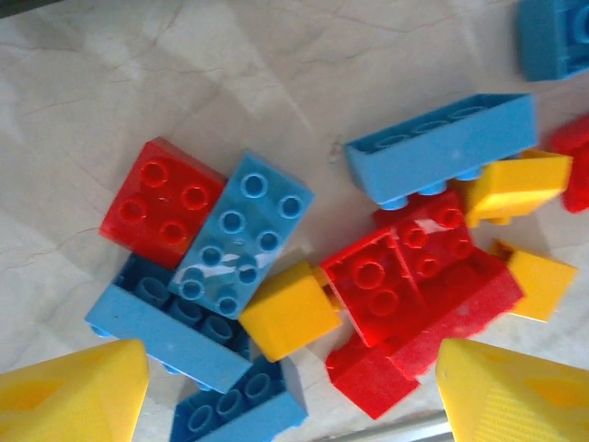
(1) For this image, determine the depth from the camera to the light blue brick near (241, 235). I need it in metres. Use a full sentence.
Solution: The light blue brick near (241, 235) lies at roughly 0.140 m from the camera.
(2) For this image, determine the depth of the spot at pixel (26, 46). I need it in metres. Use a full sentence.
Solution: The spot at pixel (26, 46) lies at roughly 0.127 m from the camera.
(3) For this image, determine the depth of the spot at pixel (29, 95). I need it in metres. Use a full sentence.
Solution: The spot at pixel (29, 95) lies at roughly 0.132 m from the camera.
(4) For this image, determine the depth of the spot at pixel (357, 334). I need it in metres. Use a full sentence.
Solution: The spot at pixel (357, 334) lies at roughly 0.181 m from the camera.
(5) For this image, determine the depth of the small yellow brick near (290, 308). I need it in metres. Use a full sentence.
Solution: The small yellow brick near (290, 308) lies at roughly 0.158 m from the camera.
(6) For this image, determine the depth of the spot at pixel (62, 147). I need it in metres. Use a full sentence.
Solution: The spot at pixel (62, 147) lies at roughly 0.139 m from the camera.
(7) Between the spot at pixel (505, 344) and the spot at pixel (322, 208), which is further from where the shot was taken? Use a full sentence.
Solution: Ranking the spot at pixel (322, 208) and the spot at pixel (505, 344) by depth, the farther comes out as the spot at pixel (505, 344).
